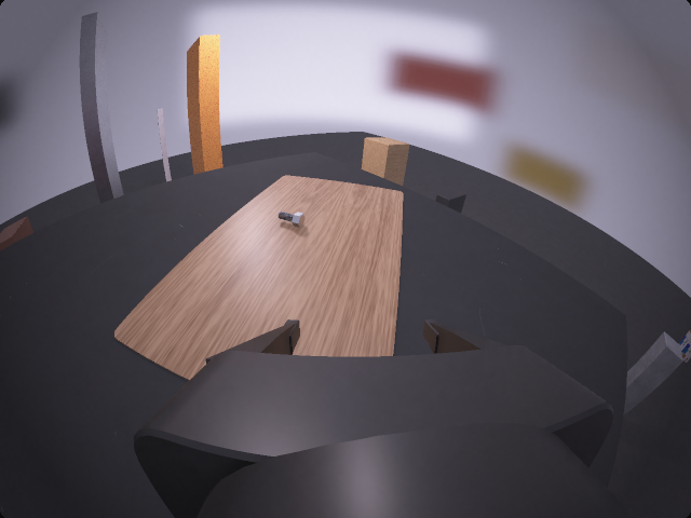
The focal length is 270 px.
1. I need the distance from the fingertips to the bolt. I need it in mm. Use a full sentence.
Distance from the claw tips to the bolt is estimated at 248 mm.
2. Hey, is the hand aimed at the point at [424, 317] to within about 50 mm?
no
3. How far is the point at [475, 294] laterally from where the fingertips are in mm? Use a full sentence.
The sideways correction needed to align the end effector with the point at [475, 294] is 144 mm right.
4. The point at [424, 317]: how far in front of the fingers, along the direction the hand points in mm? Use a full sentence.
The gripper's remaining advance to be level with the point at [424, 317] is 96 mm.
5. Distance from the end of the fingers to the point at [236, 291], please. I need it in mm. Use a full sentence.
The Euclidean distance from the gripper fingertips to the point at [236, 291] is 161 mm.
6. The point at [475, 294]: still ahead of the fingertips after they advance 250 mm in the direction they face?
no
